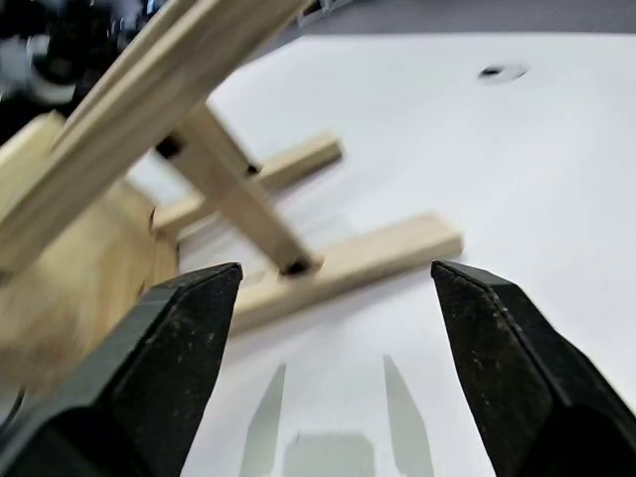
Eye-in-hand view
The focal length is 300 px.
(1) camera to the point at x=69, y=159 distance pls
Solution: around 11.1 cm
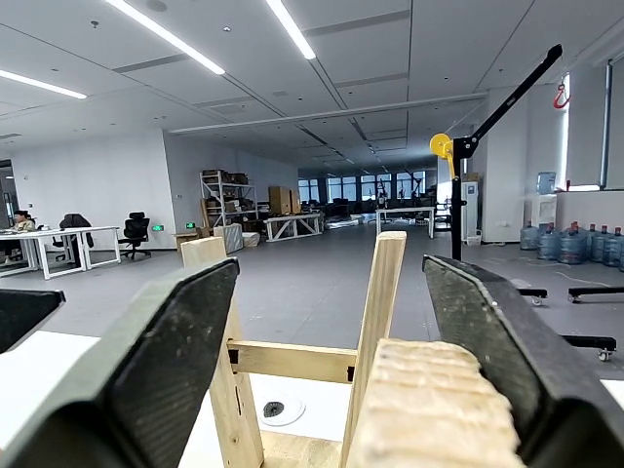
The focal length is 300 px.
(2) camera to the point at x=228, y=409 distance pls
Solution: around 26.0 cm
